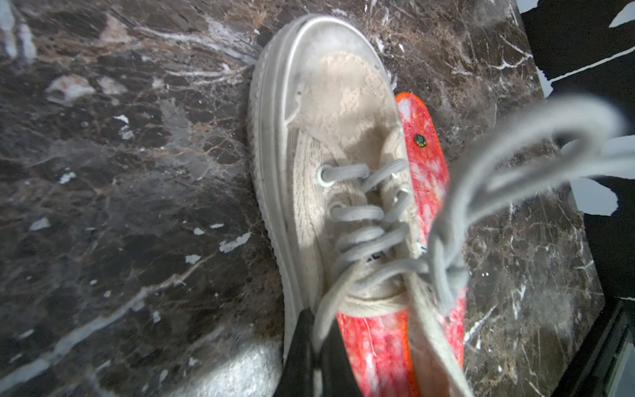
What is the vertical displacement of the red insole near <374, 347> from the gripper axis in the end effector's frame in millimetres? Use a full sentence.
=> The up/down move of the end effector in its own frame that lines it up with the red insole near <374, 347> is 14 millimeters down.
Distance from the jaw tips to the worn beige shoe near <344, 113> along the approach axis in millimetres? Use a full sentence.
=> The fingertips would come level with the worn beige shoe near <344, 113> after a forward move of 66 millimeters.
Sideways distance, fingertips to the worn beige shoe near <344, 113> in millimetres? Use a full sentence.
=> The off-center distance of the worn beige shoe near <344, 113> from the gripper centerline is 18 millimeters to the right.
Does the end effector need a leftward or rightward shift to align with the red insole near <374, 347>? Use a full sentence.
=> With the gripper as reference, the red insole near <374, 347> sits to the right.
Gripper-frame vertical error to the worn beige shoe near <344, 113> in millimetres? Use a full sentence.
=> Viewed through the wrist-mounted camera, the worn beige shoe near <344, 113> is displaced vertically from the gripper's boresight by 69 millimeters up.
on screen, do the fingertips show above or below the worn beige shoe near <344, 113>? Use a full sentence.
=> In the image, the fingertips are below the worn beige shoe near <344, 113>.
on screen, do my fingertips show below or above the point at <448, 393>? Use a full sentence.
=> In the picture, the fingertips are above the point at <448, 393>.
